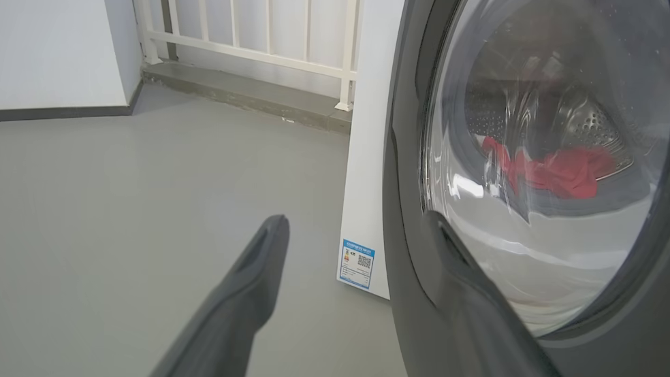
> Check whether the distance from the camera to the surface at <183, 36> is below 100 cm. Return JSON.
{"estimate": false}
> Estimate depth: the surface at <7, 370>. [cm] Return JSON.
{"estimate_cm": 50.8}
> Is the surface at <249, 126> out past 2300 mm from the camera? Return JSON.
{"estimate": false}
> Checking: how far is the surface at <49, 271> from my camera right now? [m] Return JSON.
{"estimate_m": 0.664}
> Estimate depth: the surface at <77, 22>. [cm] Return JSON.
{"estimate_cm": 113.7}
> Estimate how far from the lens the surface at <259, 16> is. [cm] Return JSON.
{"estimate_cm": 120.7}
